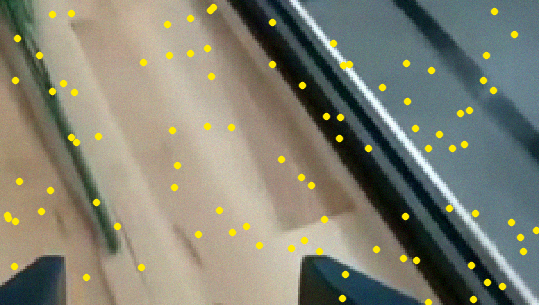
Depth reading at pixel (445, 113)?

1657 mm from the camera.

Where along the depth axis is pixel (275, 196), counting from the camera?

About 296 mm from the camera.

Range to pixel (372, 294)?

Somewhere near 92 mm.

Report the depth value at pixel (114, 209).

Its depth is about 271 mm.

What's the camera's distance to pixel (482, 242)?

Depth: 289 mm.

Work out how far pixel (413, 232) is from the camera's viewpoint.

It's 294 mm away.

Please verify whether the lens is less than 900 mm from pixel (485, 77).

No.

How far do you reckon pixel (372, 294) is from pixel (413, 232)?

My estimate is 209 mm.

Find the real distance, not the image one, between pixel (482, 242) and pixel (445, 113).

Roughly 1414 mm in a straight line.

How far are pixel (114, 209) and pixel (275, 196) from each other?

About 75 mm apart.

